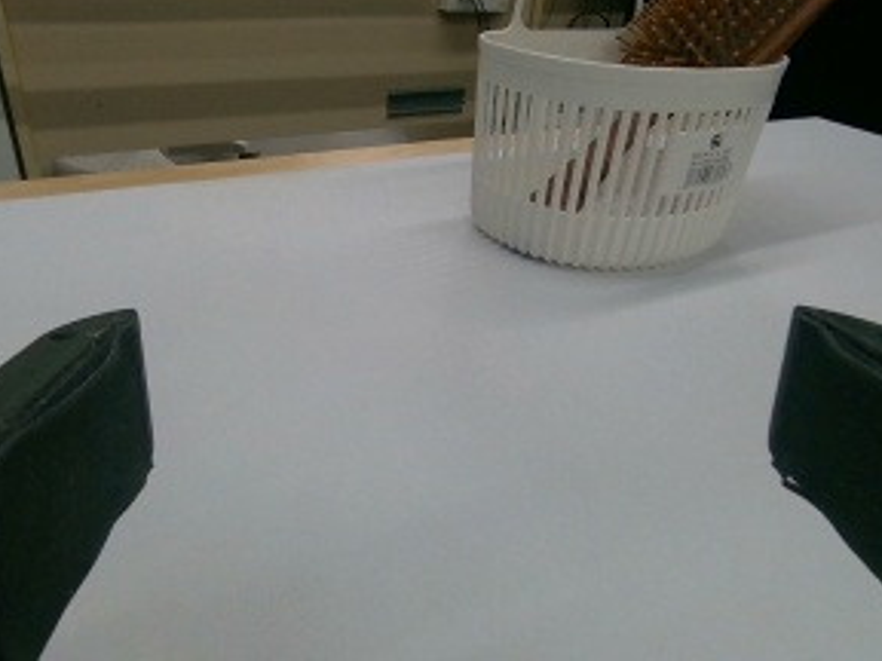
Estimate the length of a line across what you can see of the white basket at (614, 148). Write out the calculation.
True size ≈ 14.0 cm
Edges: (483, 59), (749, 158)
Size in pixels = √((749 - 483)² + (158 - 59)²) = 284 px
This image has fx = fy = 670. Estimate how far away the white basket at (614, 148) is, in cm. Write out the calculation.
Depth = focal length × true size / size in pixels = 670 × 14.0 / 284 = 33.0 cm
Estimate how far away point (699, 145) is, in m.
0.305
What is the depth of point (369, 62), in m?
1.534
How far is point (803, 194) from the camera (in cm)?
45.9
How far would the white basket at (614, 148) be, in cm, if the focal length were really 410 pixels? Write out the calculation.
Depth = focal length × true size / size in pixels = 410 × 14.0 / 284 = 20.2 cm
